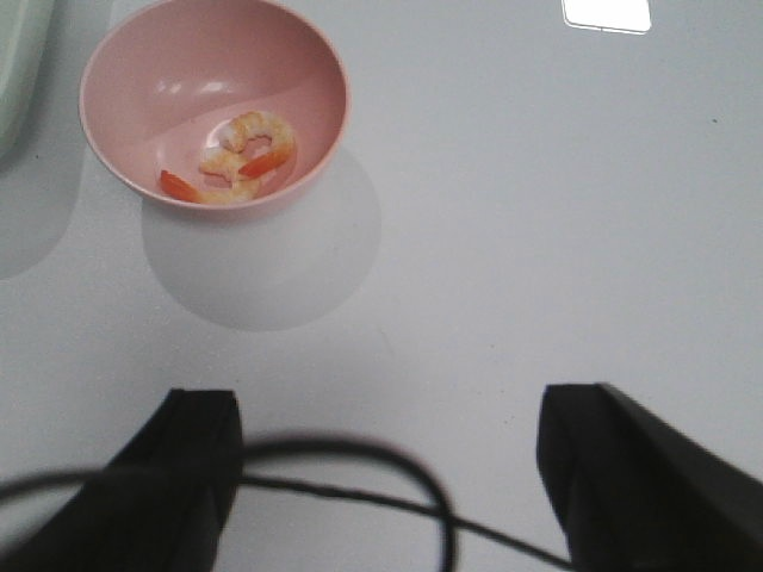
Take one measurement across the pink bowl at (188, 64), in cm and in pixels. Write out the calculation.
Actual span ≈ 13.2 cm
Opposite edges: (80, 106), (348, 106)
Span in pixels = 348 - 80 = 268 px
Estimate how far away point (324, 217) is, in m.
0.349
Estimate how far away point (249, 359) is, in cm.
31.3
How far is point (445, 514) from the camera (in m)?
0.294
